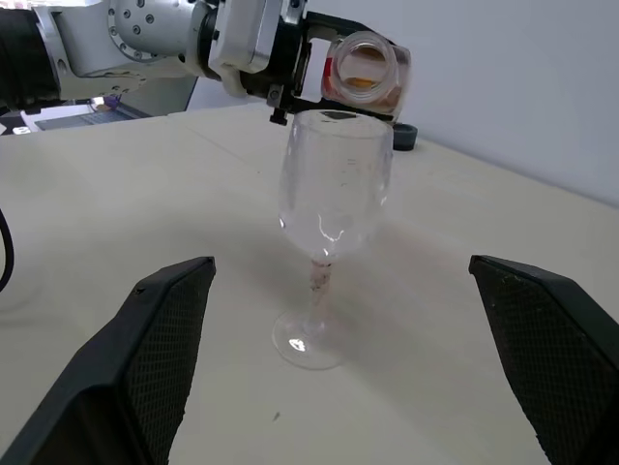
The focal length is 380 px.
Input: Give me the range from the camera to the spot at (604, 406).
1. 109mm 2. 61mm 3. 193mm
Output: 2
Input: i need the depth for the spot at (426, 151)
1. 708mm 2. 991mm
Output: 1
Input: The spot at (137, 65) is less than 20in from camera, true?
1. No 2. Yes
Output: 2
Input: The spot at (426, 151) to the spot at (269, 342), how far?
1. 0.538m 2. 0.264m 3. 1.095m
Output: 1
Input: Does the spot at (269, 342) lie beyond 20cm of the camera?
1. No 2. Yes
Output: 2
